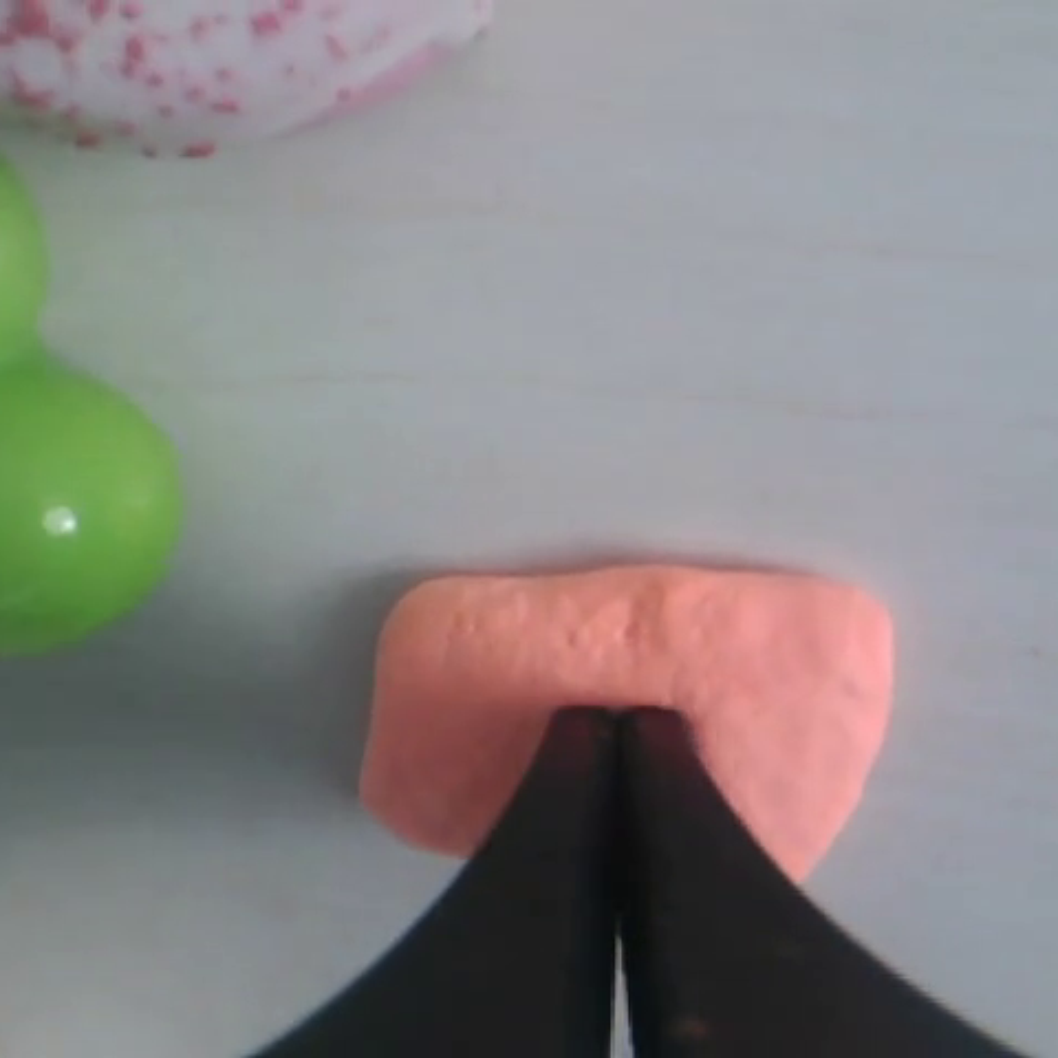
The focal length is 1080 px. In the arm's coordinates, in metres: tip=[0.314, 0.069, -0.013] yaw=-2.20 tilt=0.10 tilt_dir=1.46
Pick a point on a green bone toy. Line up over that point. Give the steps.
Green bone toy: pixel (20, 474)
Where the gripper would land: (628, 714)
Gap right in the image ≈ -0.058 m
Gap up in the image ≈ 0.037 m
Image right, in the arm's axes = (cos(yaw), sin(yaw)) = (cos(-2.20), sin(-2.20)) = (-0.589, -0.808)
Image up, in the arm's axes = (-sin(yaw), cos(yaw)) = (0.808, -0.589)
Move = gap right · image right + gap up · image up = -0.058 · (-0.589, -0.808) + 0.037 · (0.808, -0.589) = (0.064, 0.025) m
Goal = tip + move = (0.314, 0.069) + (0.064, 0.025) = (0.378, 0.094) m
Length of the move = √(0.064² + 0.025²) = 0.069 m
Lined up before the move (within 0.02 m)? 0.069 ≥ 0.02, so no
